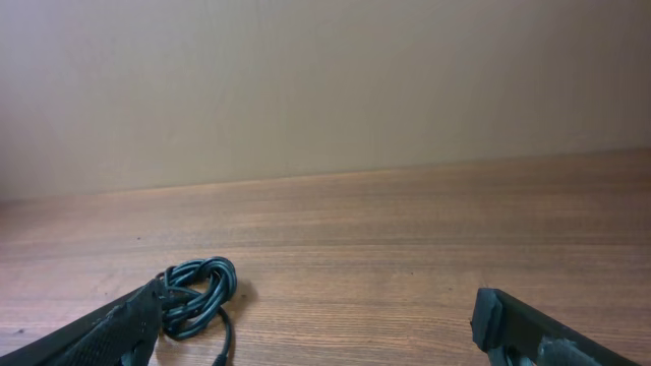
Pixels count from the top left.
- nearer to lens (point (60,134) / point (599,282)): point (599,282)
- point (171,33) observed depth: 582 millimetres
- point (185,249) / point (599,282) distance: 499 millimetres
